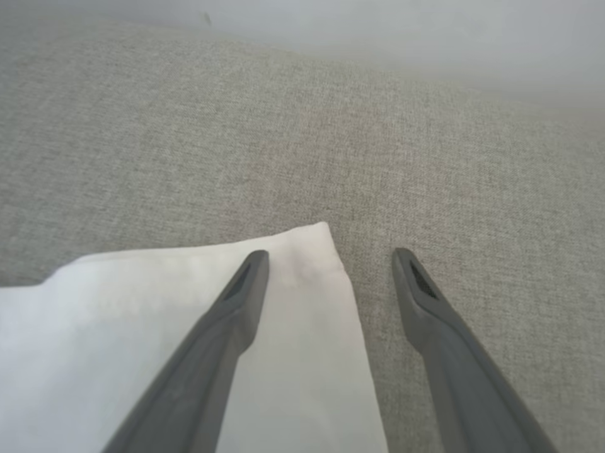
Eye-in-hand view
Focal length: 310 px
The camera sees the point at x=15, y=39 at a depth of 18 centimeters.
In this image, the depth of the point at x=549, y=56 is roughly 24 centimeters.
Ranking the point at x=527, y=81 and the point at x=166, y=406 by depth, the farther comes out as the point at x=527, y=81.
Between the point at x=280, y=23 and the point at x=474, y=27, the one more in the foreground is the point at x=474, y=27.
